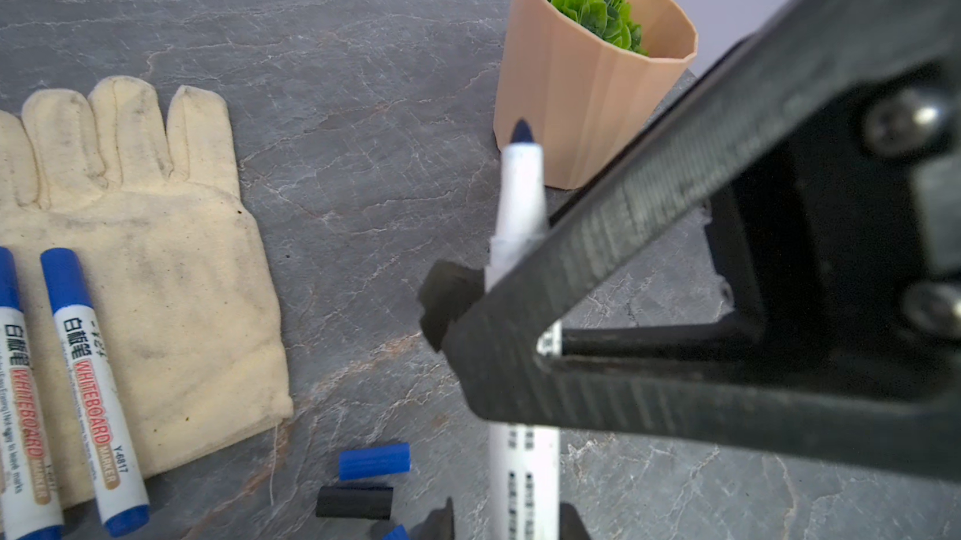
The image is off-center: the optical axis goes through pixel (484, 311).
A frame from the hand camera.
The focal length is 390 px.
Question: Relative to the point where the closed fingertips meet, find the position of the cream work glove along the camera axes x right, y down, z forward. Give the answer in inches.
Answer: [-8.7, -4.6, 5.0]

